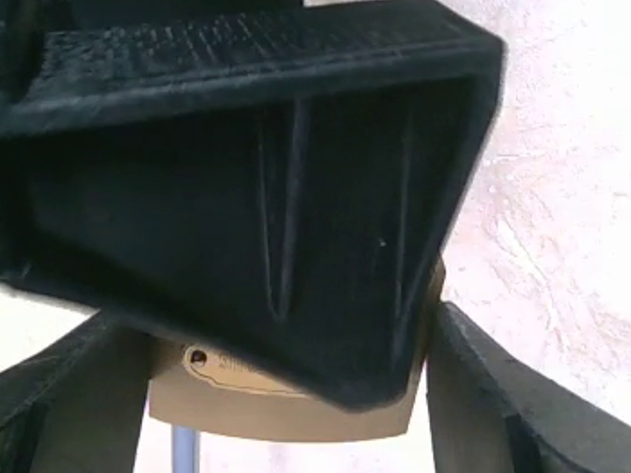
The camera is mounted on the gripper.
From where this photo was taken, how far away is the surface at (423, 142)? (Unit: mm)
Around 94 millimeters.
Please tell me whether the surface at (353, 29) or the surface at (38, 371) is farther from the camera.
The surface at (38, 371), it's more distant.
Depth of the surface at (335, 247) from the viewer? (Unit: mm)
I'd estimate 105 millimeters.
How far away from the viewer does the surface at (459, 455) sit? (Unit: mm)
Estimated at 107 millimeters.
